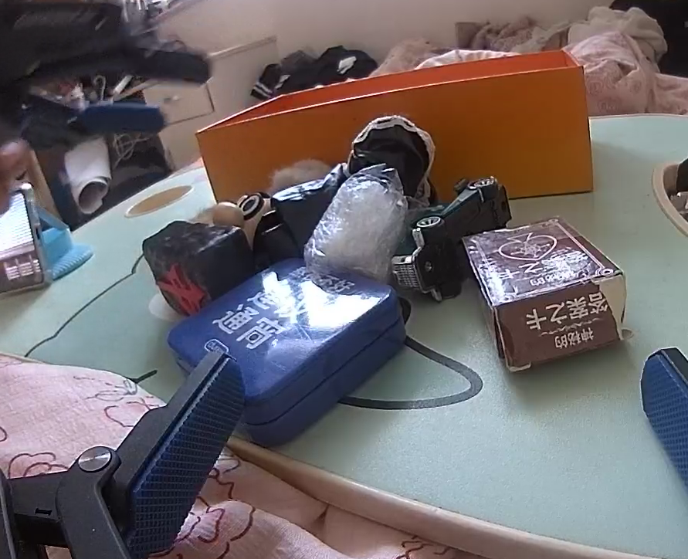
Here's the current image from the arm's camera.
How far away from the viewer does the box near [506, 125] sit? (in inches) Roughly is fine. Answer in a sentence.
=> The distance between the lens and the box near [506, 125] is 8 in.
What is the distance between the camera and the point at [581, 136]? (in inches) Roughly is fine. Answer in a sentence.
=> The point at [581, 136] lies at roughly 8 in from the camera.
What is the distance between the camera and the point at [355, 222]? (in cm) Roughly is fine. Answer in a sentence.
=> The point at [355, 222] appears at a camera distance of 17 cm.
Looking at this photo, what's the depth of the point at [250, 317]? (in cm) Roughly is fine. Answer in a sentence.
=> Looking through the camera, the point at [250, 317] is about 15 cm away.
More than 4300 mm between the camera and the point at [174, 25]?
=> no
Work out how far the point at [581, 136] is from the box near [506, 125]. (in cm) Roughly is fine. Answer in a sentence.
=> The point at [581, 136] and the box near [506, 125] sit about 4 cm from each other.
